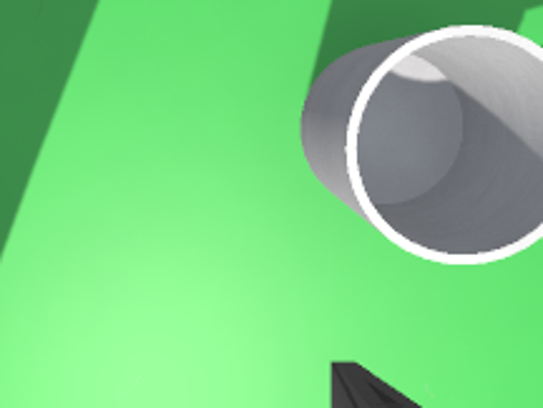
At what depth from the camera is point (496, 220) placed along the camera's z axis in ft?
0.919

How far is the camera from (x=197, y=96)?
0.347m

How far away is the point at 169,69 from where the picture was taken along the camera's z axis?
34.4cm

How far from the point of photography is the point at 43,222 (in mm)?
348

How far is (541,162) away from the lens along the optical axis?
27.6 cm

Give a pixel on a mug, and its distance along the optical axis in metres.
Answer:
[456, 139], 0.355 metres
